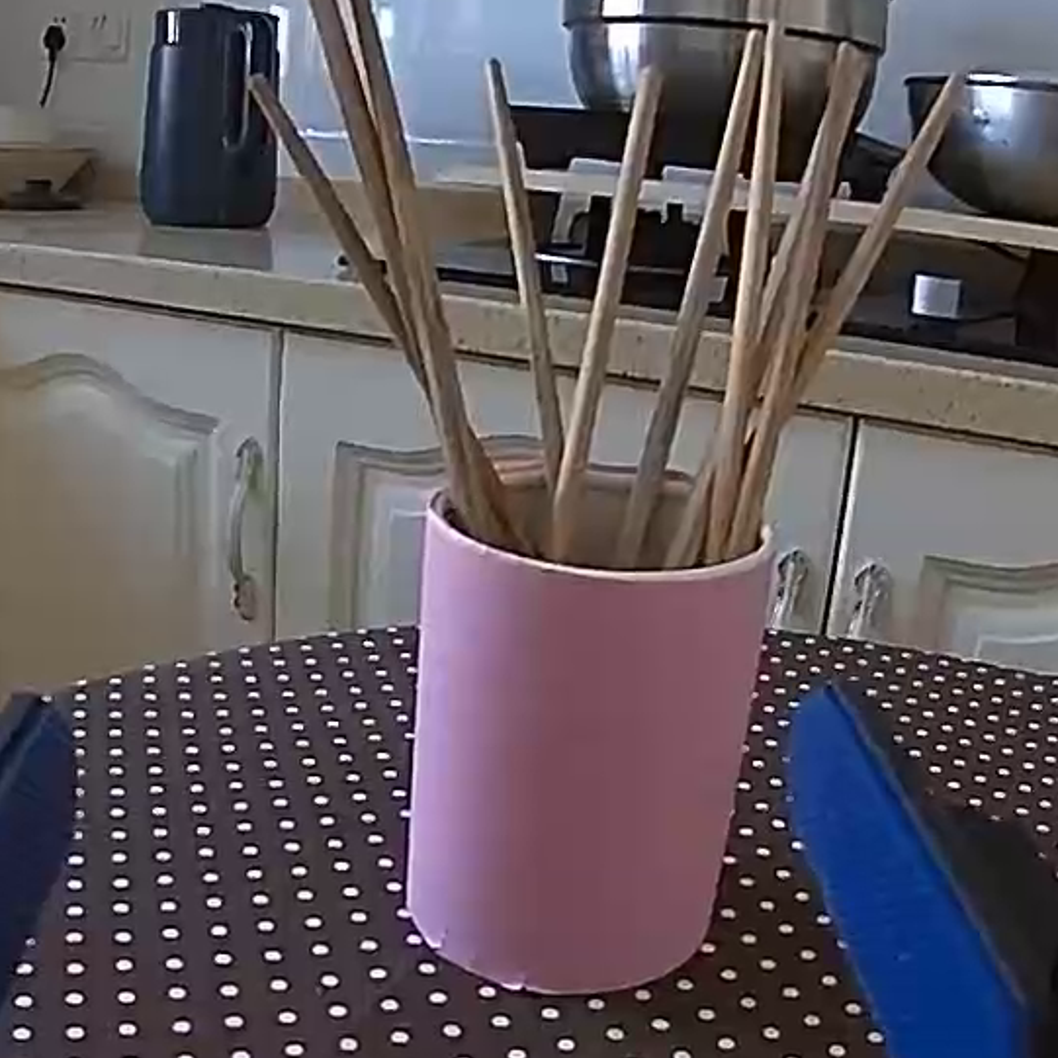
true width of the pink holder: 7.4cm
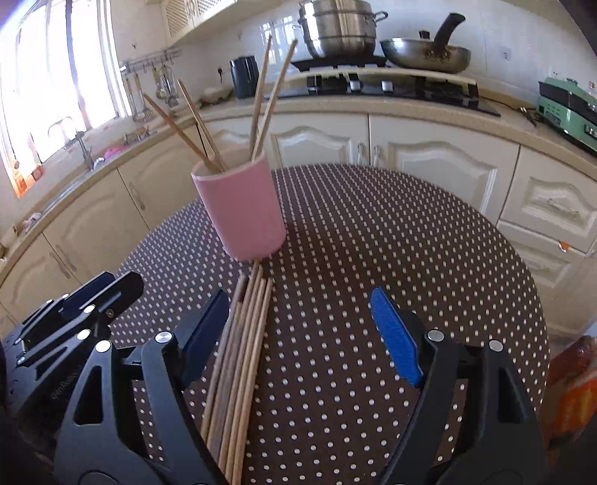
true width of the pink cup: 7.5cm
